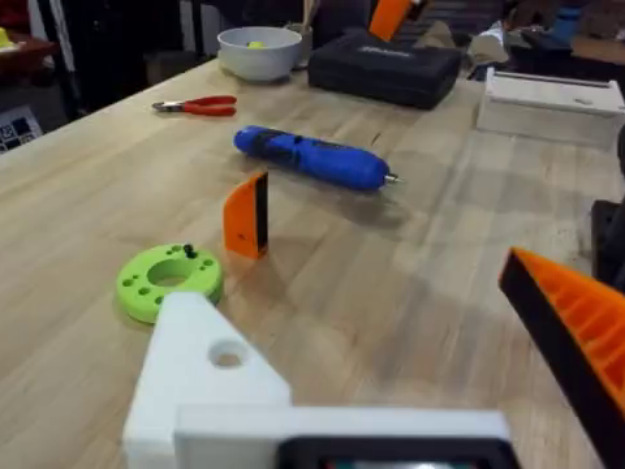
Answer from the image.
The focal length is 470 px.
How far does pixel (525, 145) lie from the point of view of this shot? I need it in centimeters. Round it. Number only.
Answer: 69
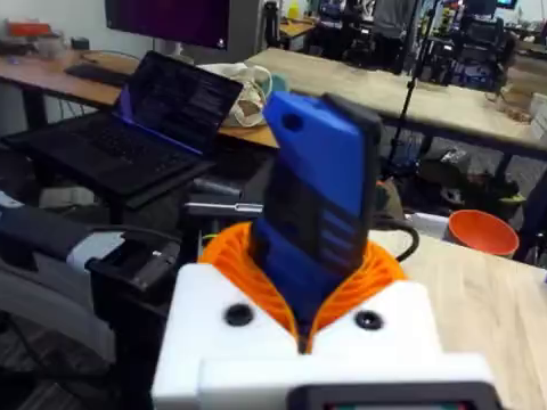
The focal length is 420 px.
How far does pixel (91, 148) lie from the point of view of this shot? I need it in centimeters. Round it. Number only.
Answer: 91
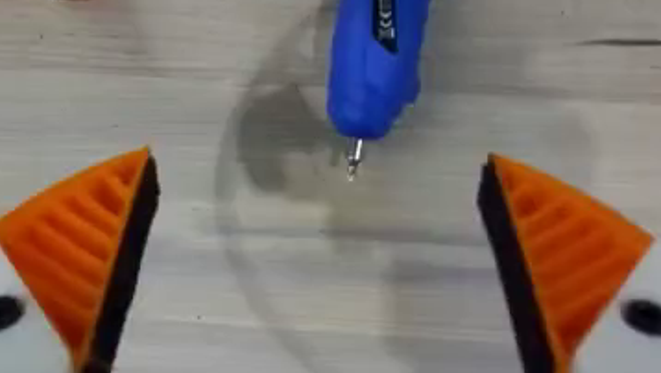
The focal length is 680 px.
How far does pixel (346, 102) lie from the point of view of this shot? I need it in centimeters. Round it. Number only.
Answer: 34
